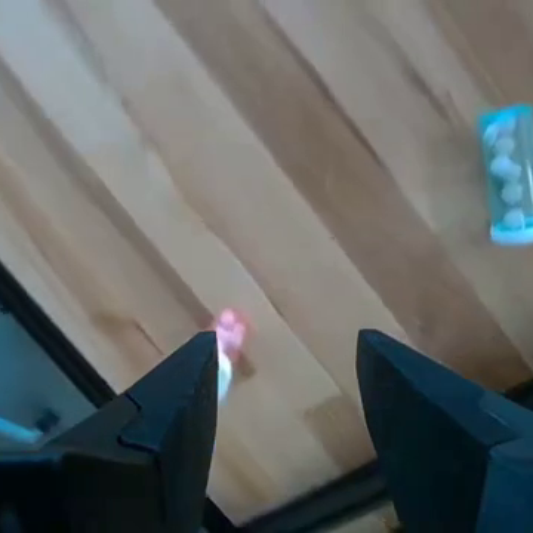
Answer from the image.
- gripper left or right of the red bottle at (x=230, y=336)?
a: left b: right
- b
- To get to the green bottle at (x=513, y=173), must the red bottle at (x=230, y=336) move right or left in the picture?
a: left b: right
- b
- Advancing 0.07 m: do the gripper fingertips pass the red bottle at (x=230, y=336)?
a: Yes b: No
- b
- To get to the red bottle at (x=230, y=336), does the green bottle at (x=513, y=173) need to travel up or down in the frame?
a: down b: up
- a
